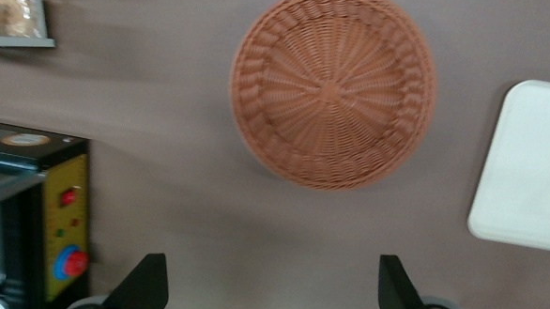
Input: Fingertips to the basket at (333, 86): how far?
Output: The basket at (333, 86) is 426 millimetres away.
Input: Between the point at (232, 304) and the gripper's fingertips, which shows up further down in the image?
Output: In the image, the point at (232, 304) appears further down.
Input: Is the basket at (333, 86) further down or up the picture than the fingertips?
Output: The basket at (333, 86) is further up in the picture.
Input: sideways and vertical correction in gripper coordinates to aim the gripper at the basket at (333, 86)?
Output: It's 62 millimetres to the right and 72 millimetres up.
